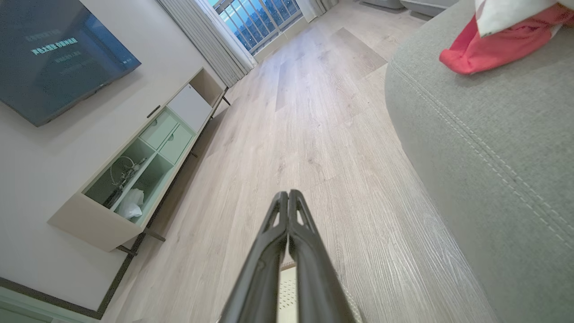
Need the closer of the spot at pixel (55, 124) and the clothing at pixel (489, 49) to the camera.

the clothing at pixel (489, 49)

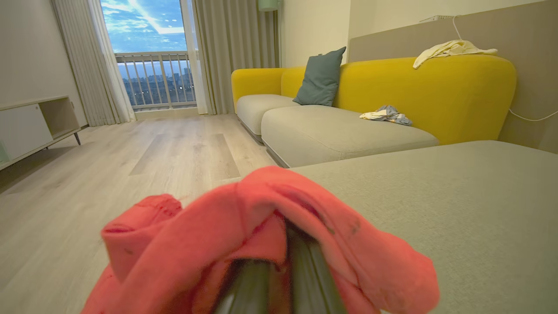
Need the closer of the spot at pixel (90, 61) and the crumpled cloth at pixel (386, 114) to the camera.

the crumpled cloth at pixel (386, 114)

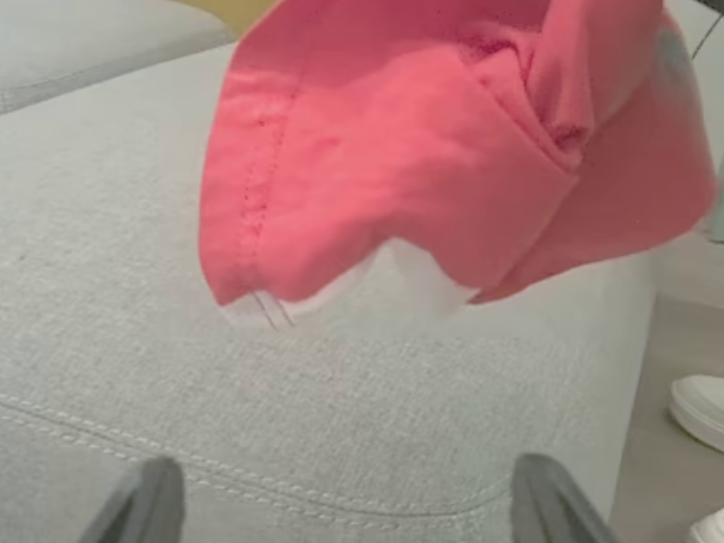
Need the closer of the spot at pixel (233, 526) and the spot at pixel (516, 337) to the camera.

the spot at pixel (233, 526)

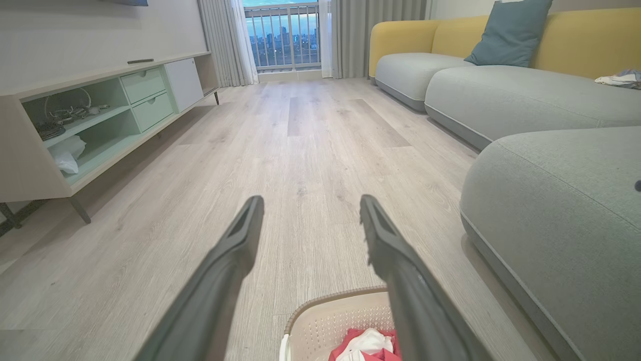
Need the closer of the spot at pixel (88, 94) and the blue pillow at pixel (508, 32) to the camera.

the spot at pixel (88, 94)

